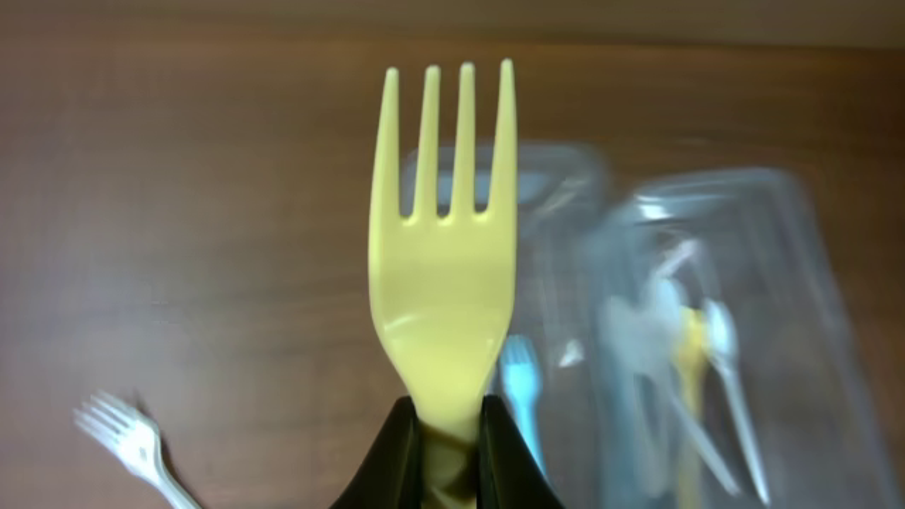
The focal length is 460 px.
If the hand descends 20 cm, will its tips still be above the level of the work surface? yes
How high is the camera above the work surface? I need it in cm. The camera is at 36 cm.
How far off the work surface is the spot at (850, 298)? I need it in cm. Its height is 0 cm.
